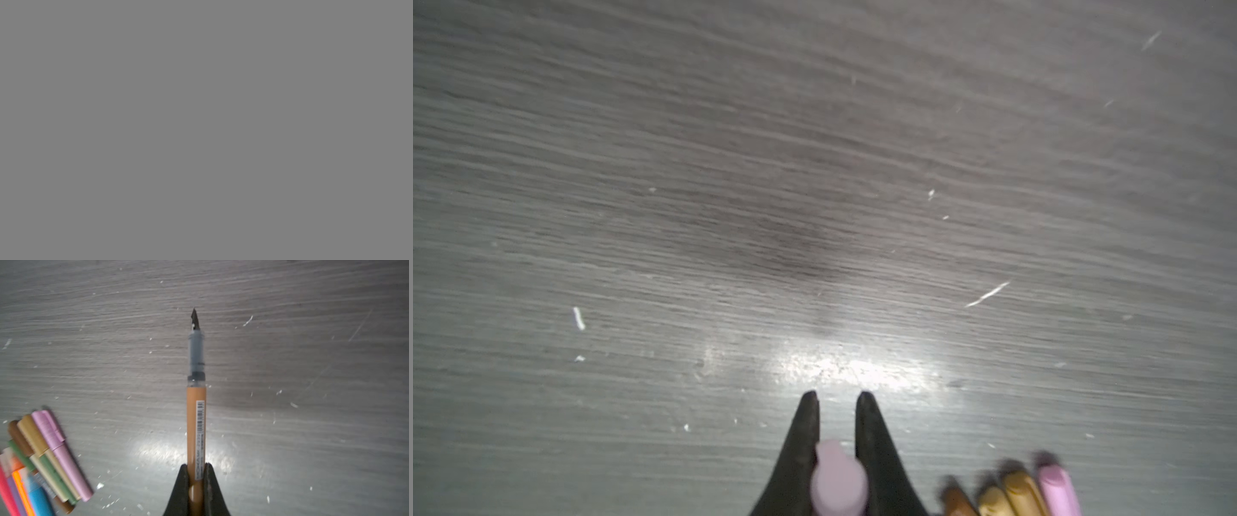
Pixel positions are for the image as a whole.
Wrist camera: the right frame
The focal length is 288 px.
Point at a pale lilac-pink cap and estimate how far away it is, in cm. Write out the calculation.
Position in the image: (838, 482)
Opposite edges: (811, 477), (867, 477)
Size in pixels = 867 - 811 = 56 px
Physical size ≈ 1.2 cm
Depth = focal length · physical size / size in pixels = 288 · 1.2 / 56 = 6.2 cm
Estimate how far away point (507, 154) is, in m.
0.110
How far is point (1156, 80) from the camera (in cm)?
13.0
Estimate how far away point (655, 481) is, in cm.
14.6
